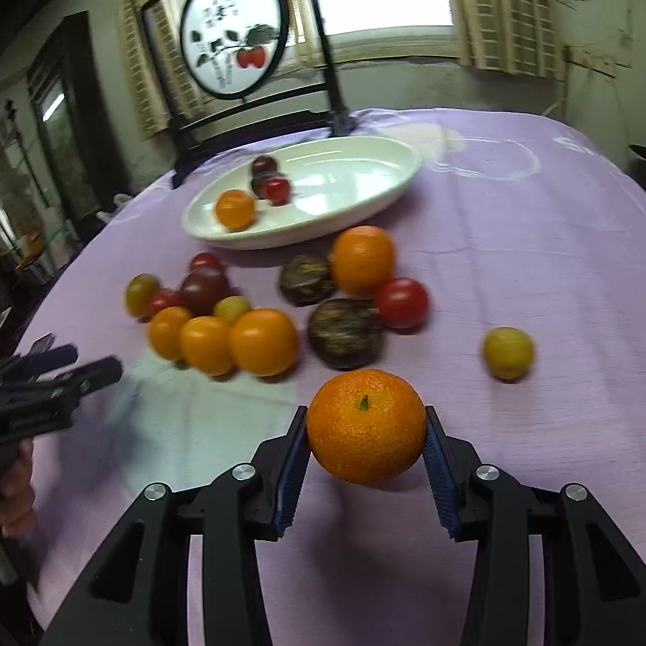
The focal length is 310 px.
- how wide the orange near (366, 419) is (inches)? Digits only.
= 1.6
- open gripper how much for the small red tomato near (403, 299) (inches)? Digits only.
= 1.2
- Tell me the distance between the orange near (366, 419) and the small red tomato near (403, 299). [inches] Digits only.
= 3.4
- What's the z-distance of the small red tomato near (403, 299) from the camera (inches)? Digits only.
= 6.5
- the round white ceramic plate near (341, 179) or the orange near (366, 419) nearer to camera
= orange
